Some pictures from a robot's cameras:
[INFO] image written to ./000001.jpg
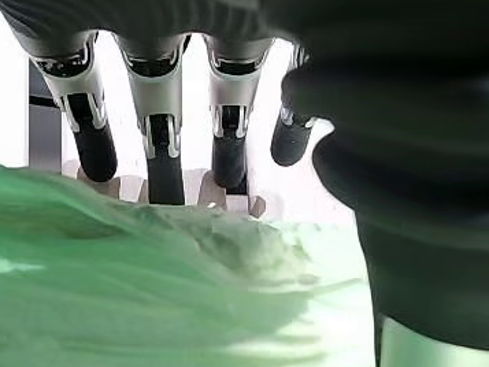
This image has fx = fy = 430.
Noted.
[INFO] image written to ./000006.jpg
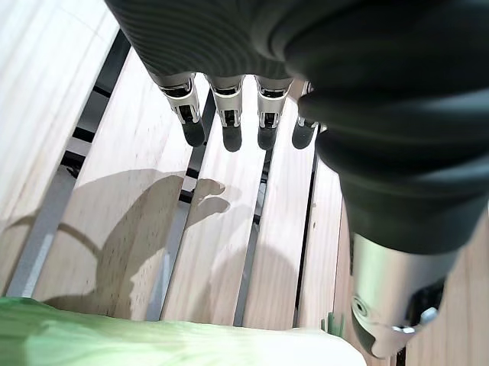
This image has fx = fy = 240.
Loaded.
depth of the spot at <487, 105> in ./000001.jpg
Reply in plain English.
The spot at <487, 105> in ./000001.jpg appears at a camera distance of 5.5 cm.

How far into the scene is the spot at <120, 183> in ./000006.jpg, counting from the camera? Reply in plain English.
Seen from the camera, the spot at <120, 183> in ./000006.jpg lies at a depth of 17.8 cm.

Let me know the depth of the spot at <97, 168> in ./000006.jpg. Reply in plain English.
The z-distance from the camera to the spot at <97, 168> in ./000006.jpg is 17.0 cm.

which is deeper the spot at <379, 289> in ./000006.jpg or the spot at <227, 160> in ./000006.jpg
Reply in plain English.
Between the spot at <379, 289> in ./000006.jpg and the spot at <227, 160> in ./000006.jpg, the object deeper in the scene is the spot at <227, 160> in ./000006.jpg.

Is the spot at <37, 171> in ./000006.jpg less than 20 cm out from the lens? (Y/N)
Y

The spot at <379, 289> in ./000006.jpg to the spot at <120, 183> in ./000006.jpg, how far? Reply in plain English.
In the real scene, the spot at <379, 289> in ./000006.jpg and the spot at <120, 183> in ./000006.jpg are separated by 17.6 cm, point to point.

